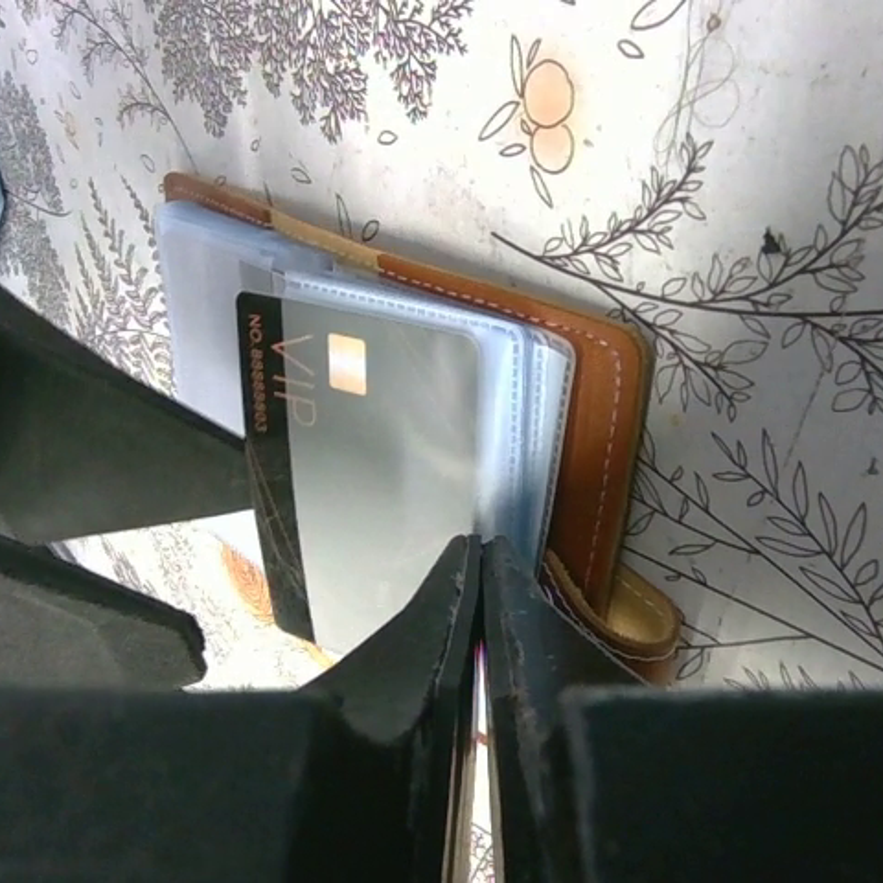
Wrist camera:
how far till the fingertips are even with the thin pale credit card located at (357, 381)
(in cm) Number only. 2.7
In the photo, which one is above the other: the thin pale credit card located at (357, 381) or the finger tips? the thin pale credit card located at (357, 381)
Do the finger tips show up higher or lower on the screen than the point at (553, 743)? higher
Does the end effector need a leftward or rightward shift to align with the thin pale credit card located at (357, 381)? left
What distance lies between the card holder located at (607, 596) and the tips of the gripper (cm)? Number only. 2.5
